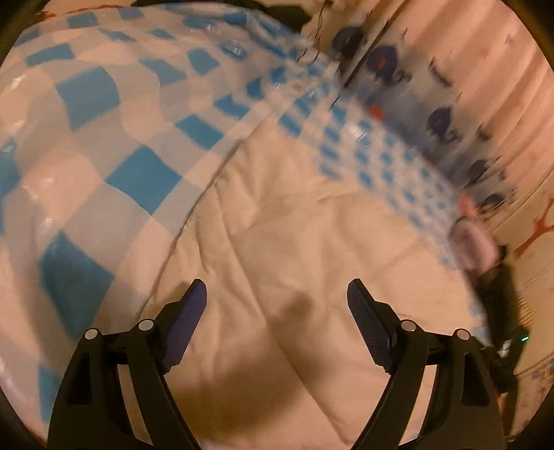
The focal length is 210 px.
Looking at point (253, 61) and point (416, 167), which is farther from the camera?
point (416, 167)

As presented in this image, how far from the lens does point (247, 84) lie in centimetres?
35.3

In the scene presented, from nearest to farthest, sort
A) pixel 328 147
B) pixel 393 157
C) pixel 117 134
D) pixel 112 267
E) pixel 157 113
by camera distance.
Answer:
1. pixel 112 267
2. pixel 117 134
3. pixel 157 113
4. pixel 328 147
5. pixel 393 157

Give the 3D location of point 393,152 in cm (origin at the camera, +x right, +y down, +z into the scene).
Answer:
(43.4, -27.1, 66.6)

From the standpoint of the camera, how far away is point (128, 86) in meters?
0.138

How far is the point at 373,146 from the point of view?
24.50 inches

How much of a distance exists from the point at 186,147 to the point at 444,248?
713 mm

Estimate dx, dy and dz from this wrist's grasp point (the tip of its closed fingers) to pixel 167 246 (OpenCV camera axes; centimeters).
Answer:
(-8.0, -2.0, 1.4)

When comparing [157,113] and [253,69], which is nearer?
[157,113]

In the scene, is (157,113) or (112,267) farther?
(157,113)

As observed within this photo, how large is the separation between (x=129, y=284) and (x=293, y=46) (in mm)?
643

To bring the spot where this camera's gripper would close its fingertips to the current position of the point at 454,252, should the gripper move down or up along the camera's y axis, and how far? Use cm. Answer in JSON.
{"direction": "down", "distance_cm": 6.0}

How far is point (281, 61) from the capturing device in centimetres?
42.9

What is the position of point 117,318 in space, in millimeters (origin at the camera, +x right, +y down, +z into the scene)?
(-98, 58, 97)

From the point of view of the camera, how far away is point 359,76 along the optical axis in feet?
2.482

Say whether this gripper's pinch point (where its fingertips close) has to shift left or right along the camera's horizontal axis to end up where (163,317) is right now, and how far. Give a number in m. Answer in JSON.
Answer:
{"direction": "left", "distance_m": 0.046}

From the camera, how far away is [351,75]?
2.513 feet

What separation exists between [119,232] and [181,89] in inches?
7.81

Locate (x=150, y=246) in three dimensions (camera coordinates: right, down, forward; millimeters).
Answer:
(-90, 15, 135)

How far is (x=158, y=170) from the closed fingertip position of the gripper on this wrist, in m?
0.139

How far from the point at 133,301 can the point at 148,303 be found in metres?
0.010

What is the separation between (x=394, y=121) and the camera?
0.873m

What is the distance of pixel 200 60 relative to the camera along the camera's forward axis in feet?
0.815

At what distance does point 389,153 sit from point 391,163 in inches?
1.98

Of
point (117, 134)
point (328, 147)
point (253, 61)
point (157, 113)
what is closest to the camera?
point (117, 134)

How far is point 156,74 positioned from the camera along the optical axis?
0.553 ft

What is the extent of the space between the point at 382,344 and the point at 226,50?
47.8 centimetres
